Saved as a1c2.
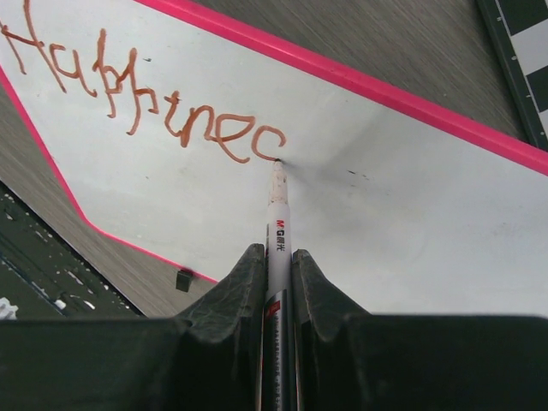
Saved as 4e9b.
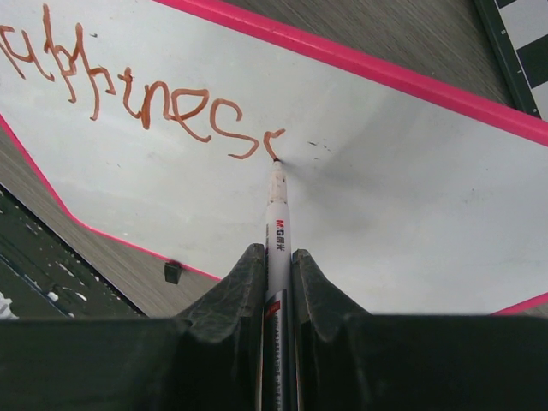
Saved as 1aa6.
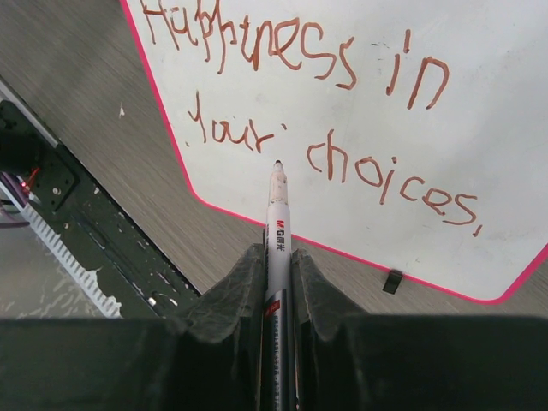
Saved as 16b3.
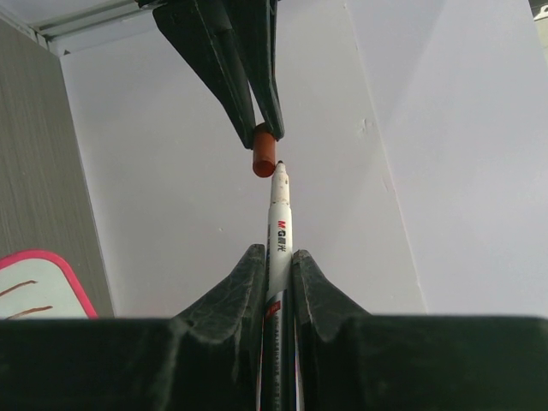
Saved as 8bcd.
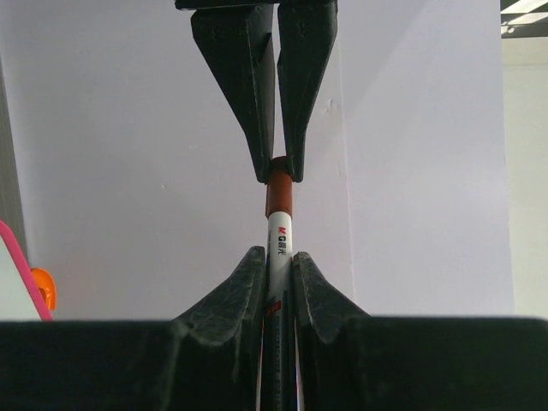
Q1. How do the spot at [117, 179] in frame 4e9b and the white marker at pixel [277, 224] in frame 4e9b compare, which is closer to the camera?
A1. The white marker at pixel [277, 224] in frame 4e9b

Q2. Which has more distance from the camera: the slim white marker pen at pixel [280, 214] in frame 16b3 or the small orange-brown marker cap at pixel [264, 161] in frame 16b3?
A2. The small orange-brown marker cap

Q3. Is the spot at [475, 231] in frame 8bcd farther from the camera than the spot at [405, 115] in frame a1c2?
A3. Yes

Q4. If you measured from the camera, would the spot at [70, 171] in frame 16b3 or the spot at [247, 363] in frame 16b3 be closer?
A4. The spot at [247, 363] in frame 16b3

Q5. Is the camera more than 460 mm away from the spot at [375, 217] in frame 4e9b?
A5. No

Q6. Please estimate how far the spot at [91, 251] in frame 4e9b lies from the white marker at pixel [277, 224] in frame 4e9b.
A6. 331 mm

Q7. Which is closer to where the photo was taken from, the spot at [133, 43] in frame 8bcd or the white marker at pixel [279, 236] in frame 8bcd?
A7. The white marker at pixel [279, 236] in frame 8bcd

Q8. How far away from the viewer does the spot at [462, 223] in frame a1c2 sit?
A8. 167 mm

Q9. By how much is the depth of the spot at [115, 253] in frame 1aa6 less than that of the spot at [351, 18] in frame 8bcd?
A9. 171 mm

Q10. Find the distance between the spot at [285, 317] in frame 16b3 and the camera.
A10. 114 mm

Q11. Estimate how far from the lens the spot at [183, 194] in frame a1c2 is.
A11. 243 mm

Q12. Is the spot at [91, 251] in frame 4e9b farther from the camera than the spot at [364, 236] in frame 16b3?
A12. No

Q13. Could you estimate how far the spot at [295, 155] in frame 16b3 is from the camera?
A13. 724 mm

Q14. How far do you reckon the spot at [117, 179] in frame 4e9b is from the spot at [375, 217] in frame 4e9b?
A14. 173 mm

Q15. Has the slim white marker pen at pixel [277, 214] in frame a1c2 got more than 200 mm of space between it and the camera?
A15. No

